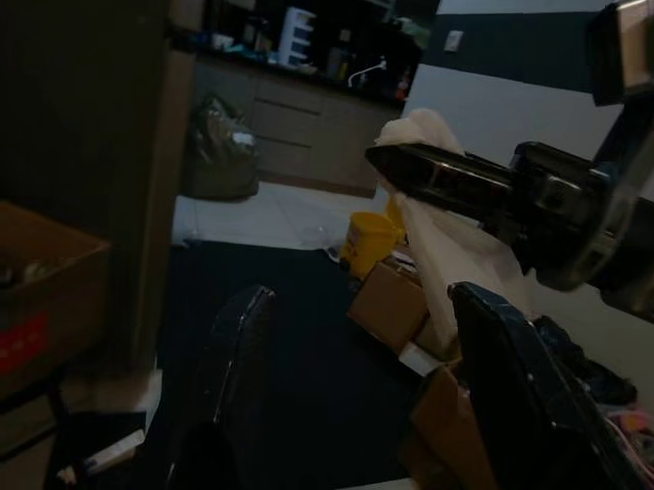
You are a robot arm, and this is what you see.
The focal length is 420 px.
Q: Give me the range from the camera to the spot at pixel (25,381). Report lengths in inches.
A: Around 21.2 inches.
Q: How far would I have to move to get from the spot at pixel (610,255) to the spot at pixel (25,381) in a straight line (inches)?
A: Around 25.7 inches.
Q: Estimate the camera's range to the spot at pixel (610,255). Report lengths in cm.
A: Around 16.6 centimeters.
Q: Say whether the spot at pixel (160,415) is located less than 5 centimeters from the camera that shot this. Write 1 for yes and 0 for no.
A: 0
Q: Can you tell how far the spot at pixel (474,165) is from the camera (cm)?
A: Around 17.8 centimeters.
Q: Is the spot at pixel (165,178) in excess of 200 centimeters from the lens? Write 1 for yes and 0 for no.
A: 0
